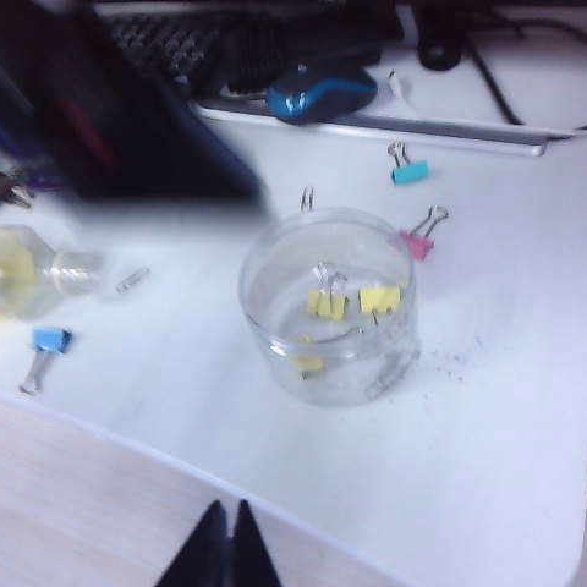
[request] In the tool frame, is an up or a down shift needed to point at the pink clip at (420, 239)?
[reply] Down.
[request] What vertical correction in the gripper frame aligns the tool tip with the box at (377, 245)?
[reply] Down: 7.2 cm.
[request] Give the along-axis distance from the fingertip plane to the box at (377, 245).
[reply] 24.3 cm.
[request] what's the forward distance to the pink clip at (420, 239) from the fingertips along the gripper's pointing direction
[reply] 28.7 cm.
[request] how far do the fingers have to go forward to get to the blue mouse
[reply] 41.1 cm.
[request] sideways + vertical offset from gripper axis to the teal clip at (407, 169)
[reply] Right: 9.3 cm / down: 5.8 cm.
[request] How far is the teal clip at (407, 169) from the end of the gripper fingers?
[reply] 35.9 cm.
